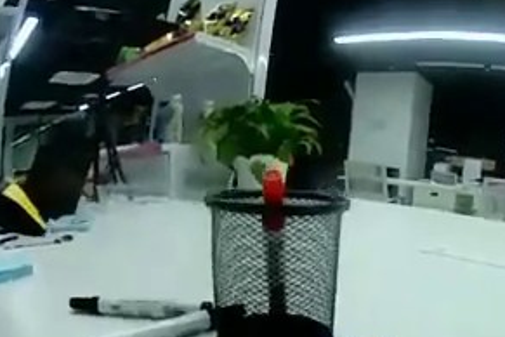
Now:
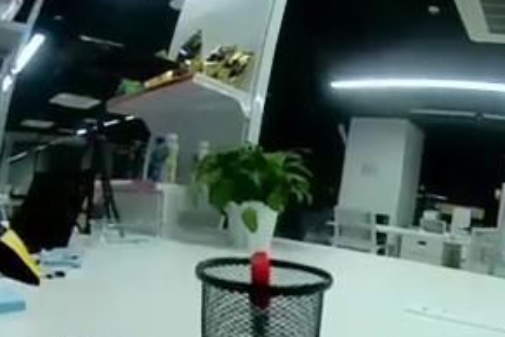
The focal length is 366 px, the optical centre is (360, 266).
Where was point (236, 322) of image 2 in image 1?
[249, 256]
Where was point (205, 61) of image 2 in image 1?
[206, 20]
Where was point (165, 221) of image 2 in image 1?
[173, 181]
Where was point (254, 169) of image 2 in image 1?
[261, 122]
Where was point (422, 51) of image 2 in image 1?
[427, 3]
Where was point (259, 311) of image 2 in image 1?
[273, 239]
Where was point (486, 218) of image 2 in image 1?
[498, 169]
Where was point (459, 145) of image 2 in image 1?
[468, 97]
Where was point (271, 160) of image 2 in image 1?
[278, 112]
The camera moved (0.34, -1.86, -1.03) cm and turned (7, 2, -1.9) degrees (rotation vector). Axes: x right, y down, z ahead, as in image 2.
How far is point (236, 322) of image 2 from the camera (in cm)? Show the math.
Match in image 1: (249, 256)
Lens distortion: too large to triangulate
Depth by eye ≈ 19.3 cm
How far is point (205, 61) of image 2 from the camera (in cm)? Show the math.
Match in image 1: (206, 20)
Lens distortion: too large to triangulate
Depth by eye ≈ 103.9 cm
